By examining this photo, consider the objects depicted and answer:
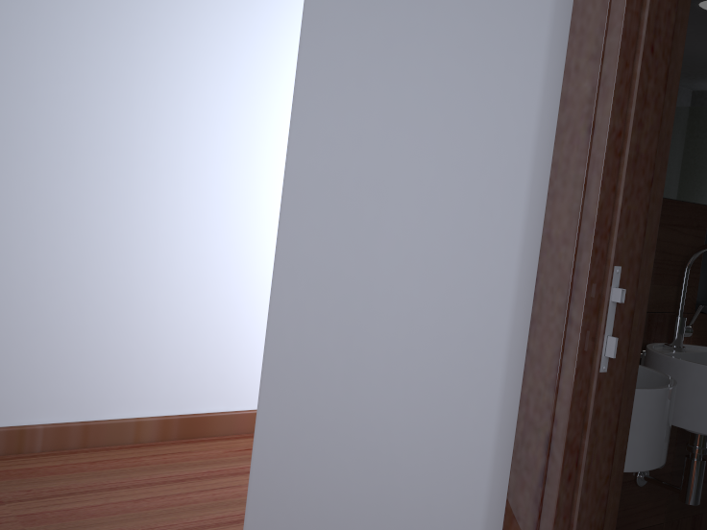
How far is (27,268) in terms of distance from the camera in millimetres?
3350

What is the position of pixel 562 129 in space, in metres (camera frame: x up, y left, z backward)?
(0.18, -0.27, -1.09)

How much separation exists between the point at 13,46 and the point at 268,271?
4.77 ft

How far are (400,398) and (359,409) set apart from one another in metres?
0.11

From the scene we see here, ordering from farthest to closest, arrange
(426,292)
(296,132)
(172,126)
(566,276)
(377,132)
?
(172,126) → (296,132) → (377,132) → (426,292) → (566,276)

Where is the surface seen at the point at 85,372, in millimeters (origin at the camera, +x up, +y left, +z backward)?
(-441, 1105, -3546)

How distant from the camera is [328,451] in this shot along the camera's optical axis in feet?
5.10

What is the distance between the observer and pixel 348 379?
1.52m

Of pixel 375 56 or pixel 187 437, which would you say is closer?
pixel 375 56

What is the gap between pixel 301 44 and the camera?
169cm

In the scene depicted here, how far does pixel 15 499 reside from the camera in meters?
2.96

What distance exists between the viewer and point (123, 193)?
354cm

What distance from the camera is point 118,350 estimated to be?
3620 millimetres

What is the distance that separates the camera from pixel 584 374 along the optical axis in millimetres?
1077

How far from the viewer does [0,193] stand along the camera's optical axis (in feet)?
10.7

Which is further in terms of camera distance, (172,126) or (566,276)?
(172,126)

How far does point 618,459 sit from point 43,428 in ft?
9.21

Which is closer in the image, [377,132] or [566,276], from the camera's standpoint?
[566,276]

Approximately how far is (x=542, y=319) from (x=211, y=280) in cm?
287

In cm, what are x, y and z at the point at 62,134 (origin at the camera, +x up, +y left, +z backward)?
(51, 114, -336)

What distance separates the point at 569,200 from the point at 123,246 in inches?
109

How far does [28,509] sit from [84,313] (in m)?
0.88

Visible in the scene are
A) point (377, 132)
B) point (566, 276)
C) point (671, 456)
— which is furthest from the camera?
point (671, 456)
